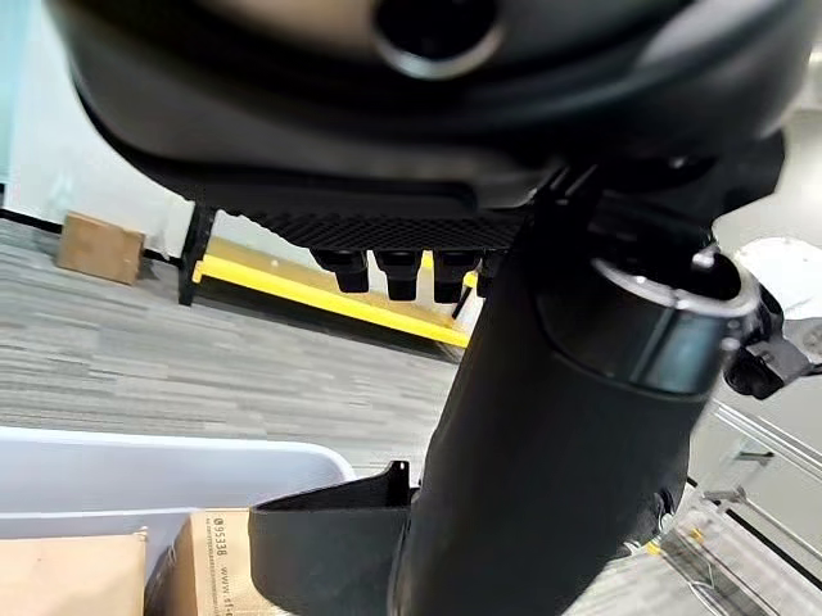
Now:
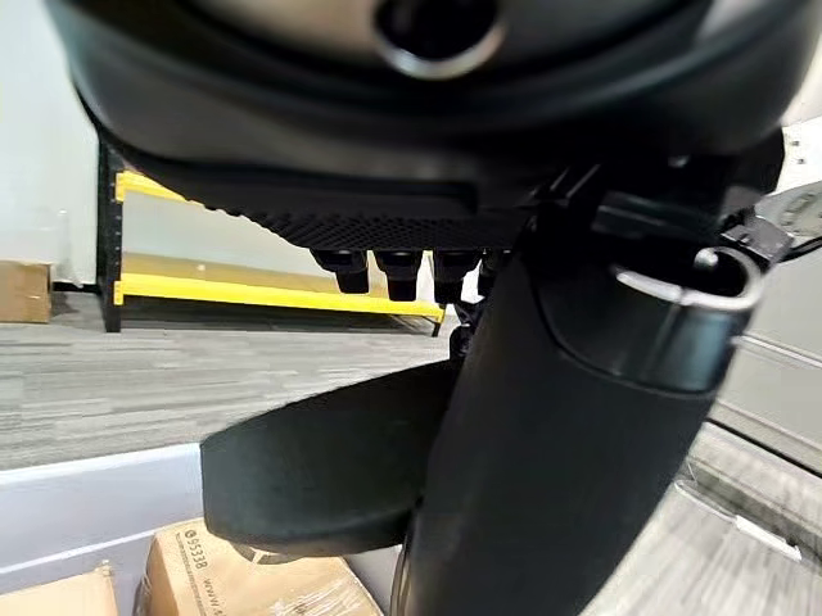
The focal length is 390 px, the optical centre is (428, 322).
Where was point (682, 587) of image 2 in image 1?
out of view
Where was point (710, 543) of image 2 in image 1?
out of view
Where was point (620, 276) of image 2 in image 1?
moved
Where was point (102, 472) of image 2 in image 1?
[160, 448]
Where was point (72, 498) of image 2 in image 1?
[131, 465]
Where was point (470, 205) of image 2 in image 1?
on the gripper
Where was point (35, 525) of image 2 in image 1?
[96, 482]
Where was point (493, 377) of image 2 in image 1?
on the gripper
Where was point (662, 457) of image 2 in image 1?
on the gripper
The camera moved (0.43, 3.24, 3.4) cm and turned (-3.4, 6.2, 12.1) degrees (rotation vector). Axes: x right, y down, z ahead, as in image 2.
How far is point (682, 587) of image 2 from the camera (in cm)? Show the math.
Same point in image 1: out of view, so can't triangulate
Depth ≈ 101.3 cm
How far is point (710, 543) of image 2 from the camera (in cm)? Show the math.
Same point in image 1: out of view, so can't triangulate
Depth ≈ 122.0 cm
